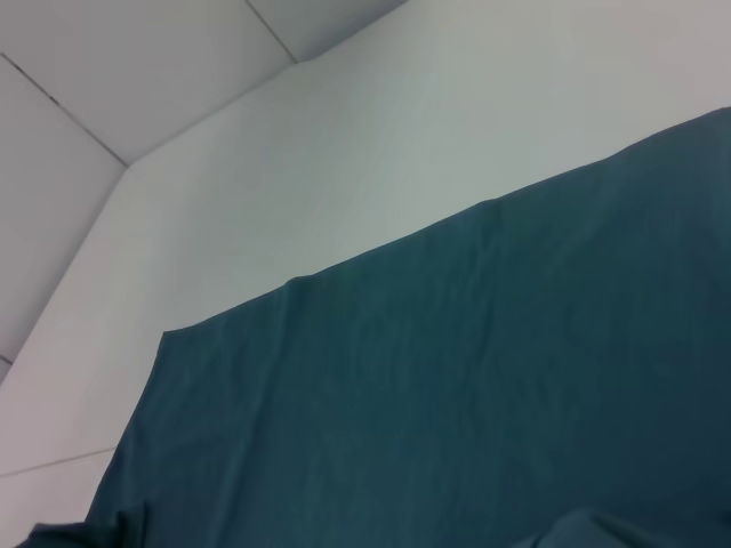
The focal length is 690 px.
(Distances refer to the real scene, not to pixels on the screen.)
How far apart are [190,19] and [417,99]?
43.4cm

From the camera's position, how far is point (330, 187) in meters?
0.687

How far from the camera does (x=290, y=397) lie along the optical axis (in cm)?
51.0

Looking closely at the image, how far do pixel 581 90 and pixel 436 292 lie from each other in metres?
0.195

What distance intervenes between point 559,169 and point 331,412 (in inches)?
9.05

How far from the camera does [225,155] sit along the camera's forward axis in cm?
93.5

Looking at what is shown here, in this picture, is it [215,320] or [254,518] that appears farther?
[215,320]

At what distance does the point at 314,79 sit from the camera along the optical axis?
2.979 ft

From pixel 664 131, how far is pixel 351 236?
0.869 feet

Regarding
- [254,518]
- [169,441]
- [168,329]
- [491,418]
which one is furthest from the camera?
[168,329]

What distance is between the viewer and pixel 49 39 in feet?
3.324

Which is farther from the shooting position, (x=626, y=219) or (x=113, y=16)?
(x=113, y=16)

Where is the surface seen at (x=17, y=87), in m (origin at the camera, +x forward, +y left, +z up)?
(1.063, 0.539, 0.287)

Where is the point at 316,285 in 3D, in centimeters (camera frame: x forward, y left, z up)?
(58.2, 4.7, -0.8)

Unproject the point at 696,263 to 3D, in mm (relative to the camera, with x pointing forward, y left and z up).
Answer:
(362, -168, 7)

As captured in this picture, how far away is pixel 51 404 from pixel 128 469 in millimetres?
243

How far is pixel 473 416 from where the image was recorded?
15.40 inches

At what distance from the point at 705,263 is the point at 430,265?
193 mm

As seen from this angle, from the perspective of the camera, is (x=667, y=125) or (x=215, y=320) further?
(x=215, y=320)

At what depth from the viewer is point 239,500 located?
46.9 cm

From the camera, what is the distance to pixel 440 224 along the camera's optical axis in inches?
20.78

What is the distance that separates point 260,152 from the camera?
865 mm

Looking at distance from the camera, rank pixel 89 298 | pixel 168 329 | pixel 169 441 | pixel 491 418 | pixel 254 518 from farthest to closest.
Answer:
pixel 89 298 → pixel 168 329 → pixel 169 441 → pixel 254 518 → pixel 491 418
